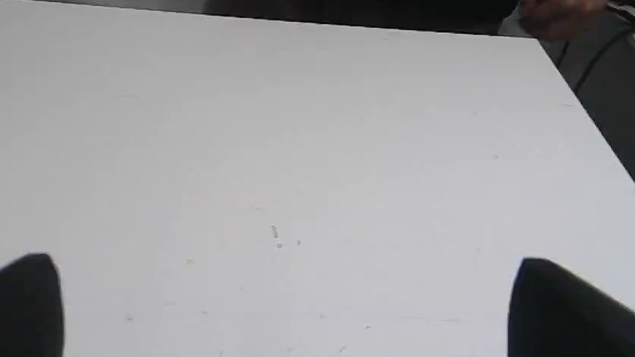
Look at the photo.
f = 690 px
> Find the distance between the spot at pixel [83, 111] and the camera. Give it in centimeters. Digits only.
50.7
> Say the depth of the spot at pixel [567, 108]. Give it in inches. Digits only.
23.8
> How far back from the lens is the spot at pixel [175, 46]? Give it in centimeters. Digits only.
61.5
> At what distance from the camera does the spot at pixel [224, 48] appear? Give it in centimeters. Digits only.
62.4
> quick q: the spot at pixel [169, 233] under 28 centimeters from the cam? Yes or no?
no
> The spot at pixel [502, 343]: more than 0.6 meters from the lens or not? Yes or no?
no
